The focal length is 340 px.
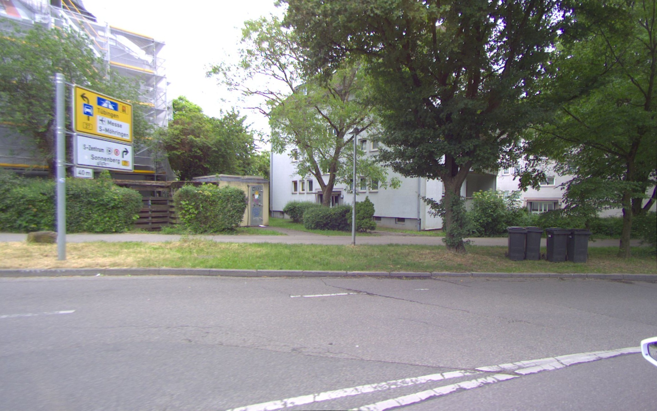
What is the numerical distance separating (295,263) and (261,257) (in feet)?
2.96

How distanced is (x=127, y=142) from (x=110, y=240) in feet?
9.74

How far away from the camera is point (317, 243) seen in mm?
10726

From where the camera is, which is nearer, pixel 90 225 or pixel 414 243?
pixel 414 243

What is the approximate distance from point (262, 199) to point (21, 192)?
10.4 m

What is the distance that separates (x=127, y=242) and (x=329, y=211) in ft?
34.0

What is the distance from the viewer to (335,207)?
61.0ft

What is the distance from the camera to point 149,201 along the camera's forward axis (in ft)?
64.7

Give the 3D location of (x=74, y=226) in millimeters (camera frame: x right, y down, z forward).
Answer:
(-10070, 708, 13222)

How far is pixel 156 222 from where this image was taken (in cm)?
1723

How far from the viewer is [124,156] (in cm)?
879

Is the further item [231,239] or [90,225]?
[90,225]

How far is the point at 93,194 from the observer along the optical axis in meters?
13.2

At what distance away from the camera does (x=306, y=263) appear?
812 cm

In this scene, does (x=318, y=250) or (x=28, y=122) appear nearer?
(x=318, y=250)

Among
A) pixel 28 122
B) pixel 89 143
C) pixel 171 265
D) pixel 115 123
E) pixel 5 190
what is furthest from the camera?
pixel 28 122

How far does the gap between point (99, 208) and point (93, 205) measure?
0.22m

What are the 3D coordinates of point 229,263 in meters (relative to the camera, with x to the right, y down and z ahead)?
(-2.32, 1.22, 7.66)

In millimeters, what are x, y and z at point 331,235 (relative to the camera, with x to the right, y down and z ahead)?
(39, 1169, 14751)

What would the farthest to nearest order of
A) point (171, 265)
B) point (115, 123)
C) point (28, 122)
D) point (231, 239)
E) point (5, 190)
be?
1. point (28, 122)
2. point (5, 190)
3. point (231, 239)
4. point (115, 123)
5. point (171, 265)

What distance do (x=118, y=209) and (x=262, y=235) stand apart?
5831mm

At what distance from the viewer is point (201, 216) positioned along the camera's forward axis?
14.6m

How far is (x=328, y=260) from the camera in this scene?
831 cm
